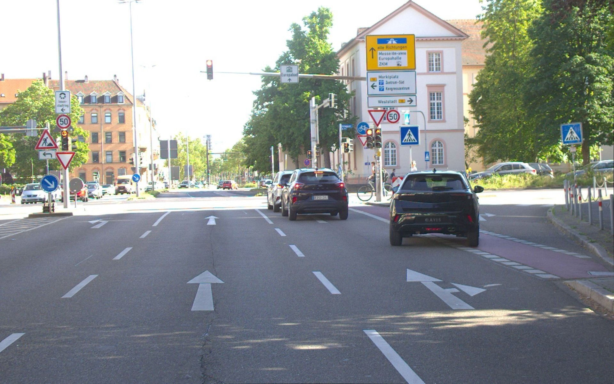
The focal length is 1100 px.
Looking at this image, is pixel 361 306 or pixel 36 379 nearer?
pixel 36 379

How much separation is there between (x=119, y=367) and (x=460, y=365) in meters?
2.72

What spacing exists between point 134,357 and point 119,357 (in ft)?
0.48

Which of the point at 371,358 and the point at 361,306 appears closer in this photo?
the point at 371,358

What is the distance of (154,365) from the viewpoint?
8716 millimetres

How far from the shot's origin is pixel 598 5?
13.3 meters

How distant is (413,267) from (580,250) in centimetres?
471

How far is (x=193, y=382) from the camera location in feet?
26.2

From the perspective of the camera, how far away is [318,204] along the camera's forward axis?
31.8 m

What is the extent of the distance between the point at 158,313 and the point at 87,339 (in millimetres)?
1819

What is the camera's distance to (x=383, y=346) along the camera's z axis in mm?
9661

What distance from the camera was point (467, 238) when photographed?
21.5 meters

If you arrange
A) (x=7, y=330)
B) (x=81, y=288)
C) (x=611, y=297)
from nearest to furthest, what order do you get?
1. (x=7, y=330)
2. (x=611, y=297)
3. (x=81, y=288)

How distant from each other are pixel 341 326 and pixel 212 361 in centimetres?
245

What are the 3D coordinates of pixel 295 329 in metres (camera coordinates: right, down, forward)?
(-0.10, 1.38, 10.79)

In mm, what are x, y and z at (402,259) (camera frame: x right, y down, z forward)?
(1705, 1228, 19098)

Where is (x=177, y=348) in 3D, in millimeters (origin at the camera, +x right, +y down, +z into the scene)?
(-1108, 1387, 9535)

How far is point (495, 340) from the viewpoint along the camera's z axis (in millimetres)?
10050

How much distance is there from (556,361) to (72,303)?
6222 mm

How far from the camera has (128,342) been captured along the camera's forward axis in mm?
9877

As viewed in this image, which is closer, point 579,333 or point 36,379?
point 36,379

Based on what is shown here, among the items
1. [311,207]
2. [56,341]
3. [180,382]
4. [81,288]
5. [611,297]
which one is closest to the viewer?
[180,382]

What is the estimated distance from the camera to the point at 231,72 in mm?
45104
